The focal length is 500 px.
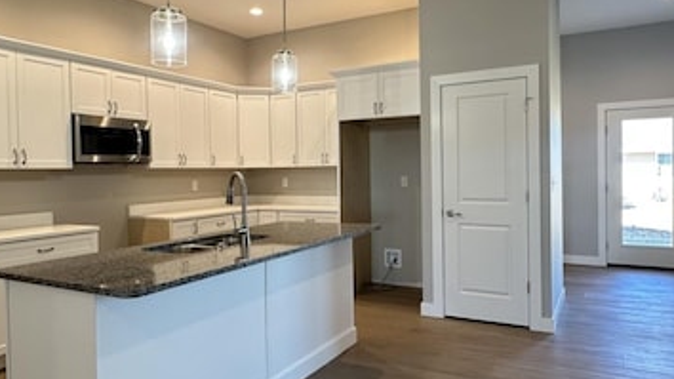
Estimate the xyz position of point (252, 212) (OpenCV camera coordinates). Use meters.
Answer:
(-0.98, 0.26, 5.78)

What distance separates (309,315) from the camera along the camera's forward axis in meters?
3.28

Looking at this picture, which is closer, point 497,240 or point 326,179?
point 497,240

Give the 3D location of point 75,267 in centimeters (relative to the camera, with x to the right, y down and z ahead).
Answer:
(-115, 34, 220)

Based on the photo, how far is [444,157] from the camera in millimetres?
4417

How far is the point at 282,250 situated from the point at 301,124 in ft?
10.6

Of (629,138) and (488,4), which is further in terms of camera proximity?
(629,138)

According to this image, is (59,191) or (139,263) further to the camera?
(59,191)

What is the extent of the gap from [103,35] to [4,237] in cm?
225

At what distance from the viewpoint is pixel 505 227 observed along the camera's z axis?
417cm

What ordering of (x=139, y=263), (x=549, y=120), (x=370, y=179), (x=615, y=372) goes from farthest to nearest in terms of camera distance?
(x=370, y=179), (x=549, y=120), (x=615, y=372), (x=139, y=263)

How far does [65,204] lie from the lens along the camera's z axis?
438cm

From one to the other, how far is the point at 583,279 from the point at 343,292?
12.0ft

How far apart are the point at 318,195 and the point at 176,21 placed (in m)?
3.50

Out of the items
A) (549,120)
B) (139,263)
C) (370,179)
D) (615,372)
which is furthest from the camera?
(370,179)

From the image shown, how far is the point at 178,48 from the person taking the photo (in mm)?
2745

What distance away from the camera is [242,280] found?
2666mm

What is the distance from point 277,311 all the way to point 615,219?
5.42 metres

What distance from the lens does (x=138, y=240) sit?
492cm

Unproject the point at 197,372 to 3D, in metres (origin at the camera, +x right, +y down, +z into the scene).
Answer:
(-0.67, 0.87, 2.39)

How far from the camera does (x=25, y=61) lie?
3.81 m

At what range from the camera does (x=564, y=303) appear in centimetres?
483

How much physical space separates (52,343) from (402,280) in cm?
419
